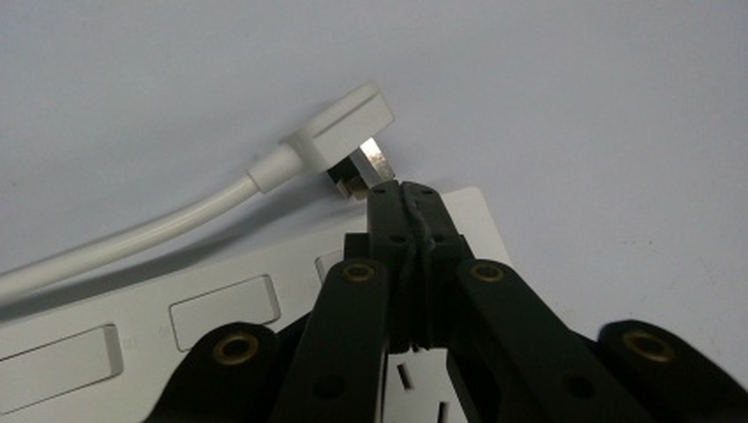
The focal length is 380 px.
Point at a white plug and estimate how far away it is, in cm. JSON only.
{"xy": [339, 138], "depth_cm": 12.5}
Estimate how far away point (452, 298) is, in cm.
7.7
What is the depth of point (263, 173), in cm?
12.8
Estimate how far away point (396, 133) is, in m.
0.164
